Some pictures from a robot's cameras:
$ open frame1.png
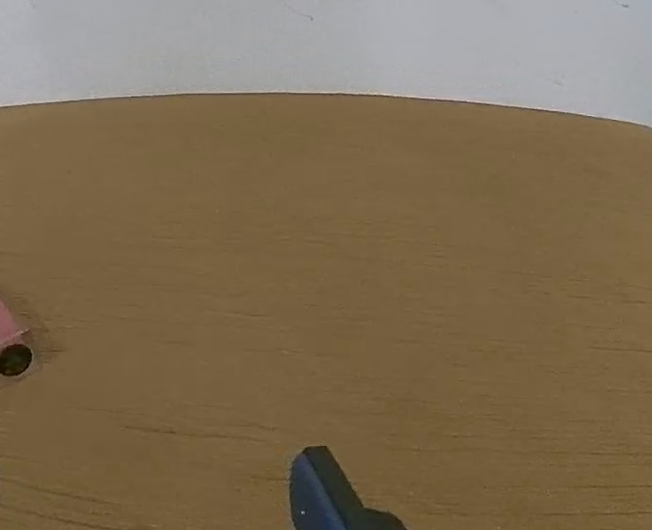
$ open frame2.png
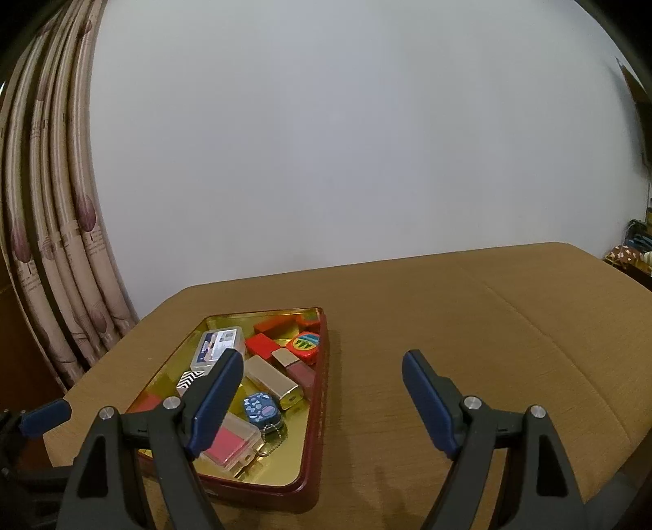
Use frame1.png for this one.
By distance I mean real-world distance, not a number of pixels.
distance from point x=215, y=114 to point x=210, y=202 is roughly 14.5 cm
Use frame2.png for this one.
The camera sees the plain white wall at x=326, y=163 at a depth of 53.3 cm.
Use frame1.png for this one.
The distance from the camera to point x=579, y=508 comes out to 16.8 cm.
